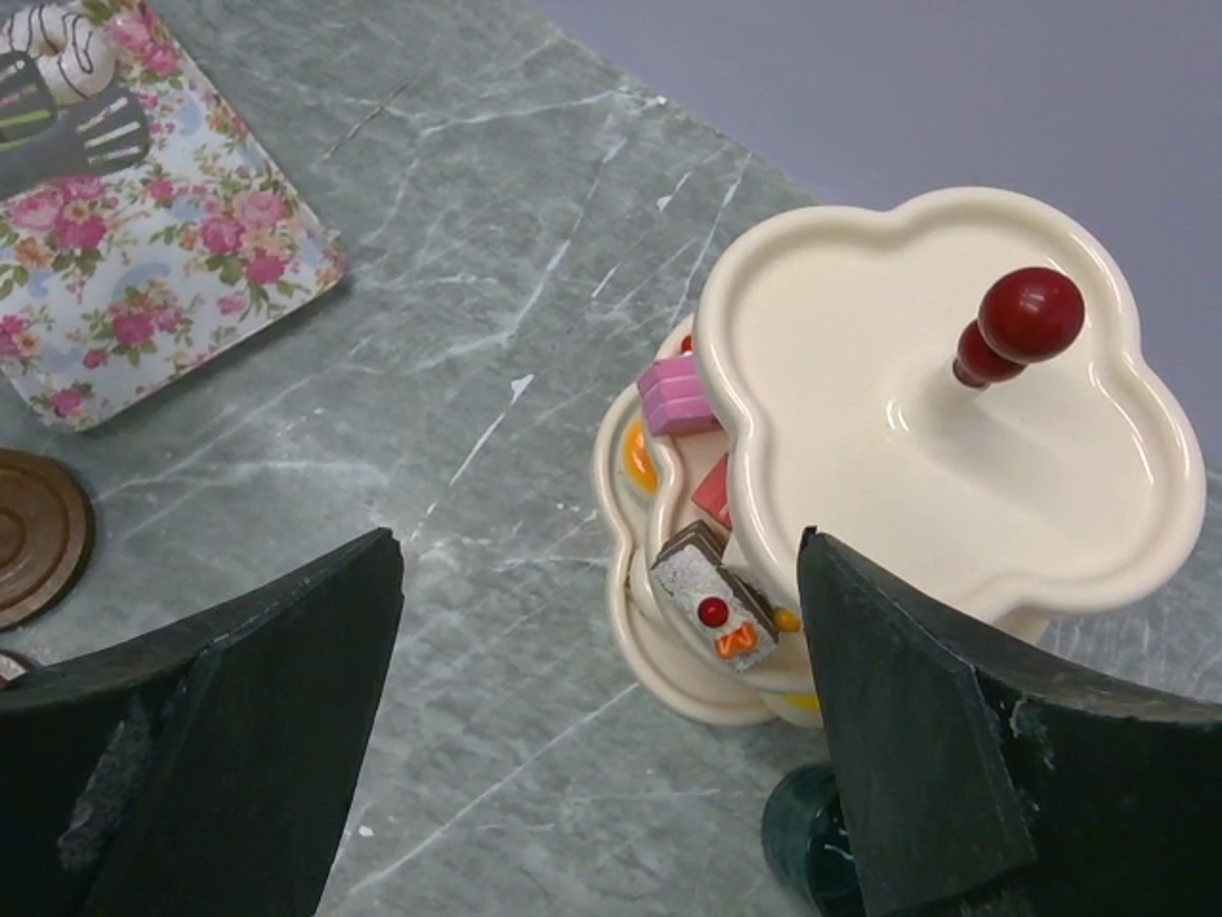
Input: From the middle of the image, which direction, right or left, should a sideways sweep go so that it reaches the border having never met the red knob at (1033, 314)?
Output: left
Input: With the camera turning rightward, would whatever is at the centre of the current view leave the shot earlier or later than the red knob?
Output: earlier
